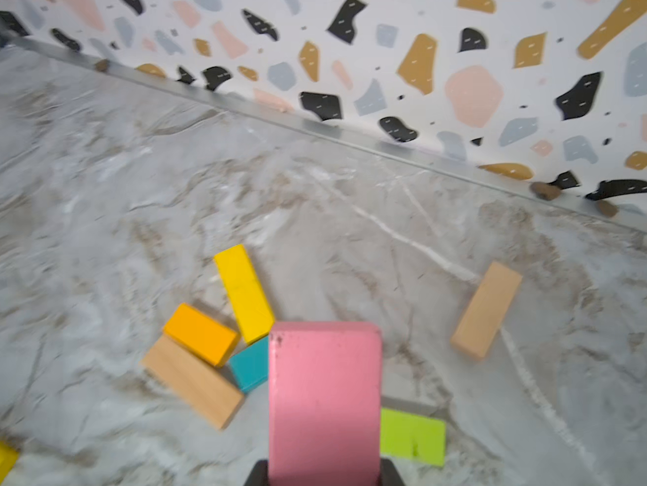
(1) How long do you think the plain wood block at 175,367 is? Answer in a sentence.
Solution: That's around 3.5 inches.
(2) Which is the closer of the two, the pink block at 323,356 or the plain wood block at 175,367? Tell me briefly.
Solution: Closer: the pink block
